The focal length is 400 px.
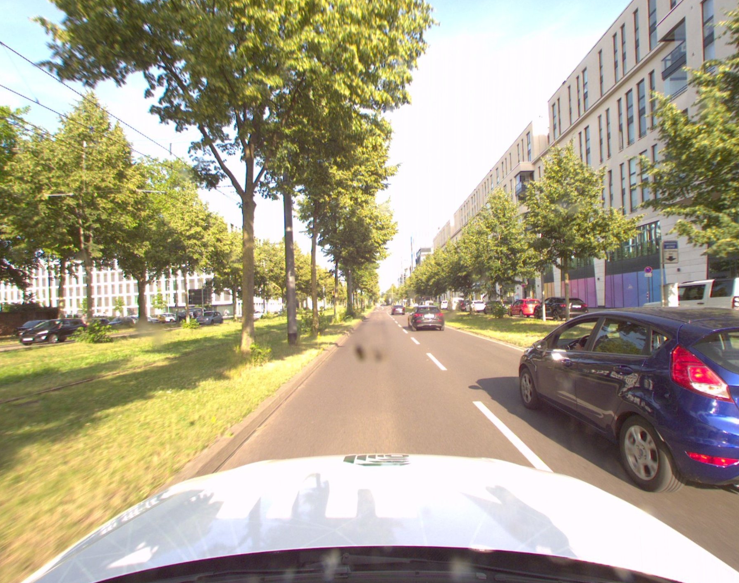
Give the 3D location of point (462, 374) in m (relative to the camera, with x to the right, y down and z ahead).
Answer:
(1.96, 1.73, 8.41)

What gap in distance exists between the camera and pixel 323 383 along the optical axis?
25.4 ft

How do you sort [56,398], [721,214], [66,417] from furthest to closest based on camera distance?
[721,214] > [56,398] > [66,417]

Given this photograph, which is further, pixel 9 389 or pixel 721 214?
pixel 721 214

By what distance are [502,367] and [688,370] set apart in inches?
257

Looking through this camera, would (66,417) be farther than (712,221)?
No

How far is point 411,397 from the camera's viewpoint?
639 centimetres

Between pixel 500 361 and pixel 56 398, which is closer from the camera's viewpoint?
pixel 56 398

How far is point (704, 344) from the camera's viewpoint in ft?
9.18

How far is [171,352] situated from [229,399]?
863 cm

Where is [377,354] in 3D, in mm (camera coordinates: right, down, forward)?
(234, 1883, 11996)

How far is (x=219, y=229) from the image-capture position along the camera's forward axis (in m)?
29.9

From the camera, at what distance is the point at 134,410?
5673 mm

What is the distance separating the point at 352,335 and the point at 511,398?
13758mm

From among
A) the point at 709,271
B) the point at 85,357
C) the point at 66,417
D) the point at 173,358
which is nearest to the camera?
the point at 66,417

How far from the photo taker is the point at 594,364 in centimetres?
395

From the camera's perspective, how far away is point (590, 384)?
3977 mm

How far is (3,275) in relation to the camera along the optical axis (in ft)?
122

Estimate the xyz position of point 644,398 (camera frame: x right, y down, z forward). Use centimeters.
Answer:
(215, 83, 311)

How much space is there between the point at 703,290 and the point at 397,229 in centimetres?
1829

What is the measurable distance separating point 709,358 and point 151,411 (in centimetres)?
617

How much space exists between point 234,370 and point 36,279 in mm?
43862

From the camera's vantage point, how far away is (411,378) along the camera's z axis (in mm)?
8054
